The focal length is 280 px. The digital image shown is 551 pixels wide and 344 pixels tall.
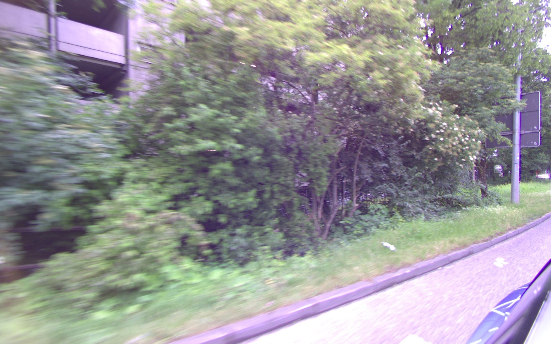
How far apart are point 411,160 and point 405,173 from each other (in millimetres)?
1288

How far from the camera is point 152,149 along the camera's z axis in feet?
20.9

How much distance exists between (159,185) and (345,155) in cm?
575

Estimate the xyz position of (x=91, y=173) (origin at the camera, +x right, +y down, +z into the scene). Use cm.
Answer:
(-260, 7, 411)

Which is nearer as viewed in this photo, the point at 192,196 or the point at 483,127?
the point at 192,196

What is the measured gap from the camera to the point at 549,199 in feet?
42.2

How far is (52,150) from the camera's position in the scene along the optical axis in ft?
12.5

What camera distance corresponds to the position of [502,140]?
13.0m

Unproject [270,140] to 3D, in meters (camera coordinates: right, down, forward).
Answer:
(-0.02, -0.60, 6.24)

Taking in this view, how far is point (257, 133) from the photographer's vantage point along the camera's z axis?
540 centimetres

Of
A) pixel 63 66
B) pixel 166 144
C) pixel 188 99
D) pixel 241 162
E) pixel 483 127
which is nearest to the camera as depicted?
pixel 63 66

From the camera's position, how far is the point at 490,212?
317 inches

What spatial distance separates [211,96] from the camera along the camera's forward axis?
16.2 feet

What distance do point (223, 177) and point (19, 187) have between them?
3171 mm

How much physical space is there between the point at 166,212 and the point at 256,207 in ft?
6.91

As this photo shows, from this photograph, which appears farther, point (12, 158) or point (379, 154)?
point (379, 154)

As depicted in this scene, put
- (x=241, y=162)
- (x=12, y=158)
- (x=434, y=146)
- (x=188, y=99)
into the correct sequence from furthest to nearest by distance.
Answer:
(x=434, y=146) > (x=241, y=162) > (x=188, y=99) > (x=12, y=158)

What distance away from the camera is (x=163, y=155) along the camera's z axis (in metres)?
5.56

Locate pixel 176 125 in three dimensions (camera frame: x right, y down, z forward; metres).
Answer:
(-1.81, -0.77, 5.37)

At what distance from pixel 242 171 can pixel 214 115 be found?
1332 mm

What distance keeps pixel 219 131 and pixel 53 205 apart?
105 inches

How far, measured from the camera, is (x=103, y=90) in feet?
21.8

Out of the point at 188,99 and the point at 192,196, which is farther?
the point at 192,196
